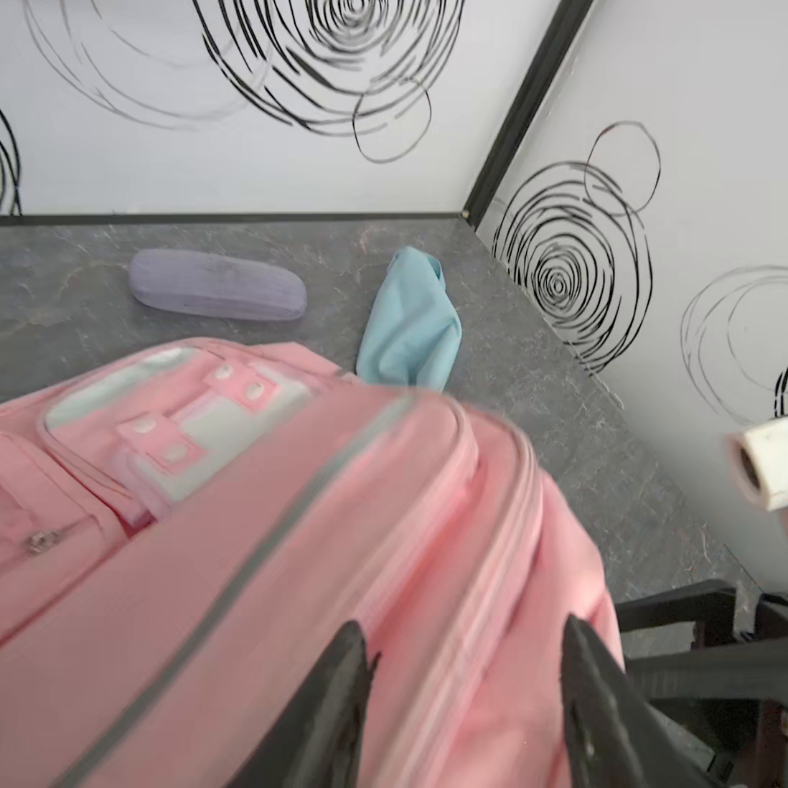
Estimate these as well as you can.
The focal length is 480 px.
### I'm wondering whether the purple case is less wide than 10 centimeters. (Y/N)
Y

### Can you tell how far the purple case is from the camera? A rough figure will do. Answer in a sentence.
The purple case sits about 45 centimeters away.

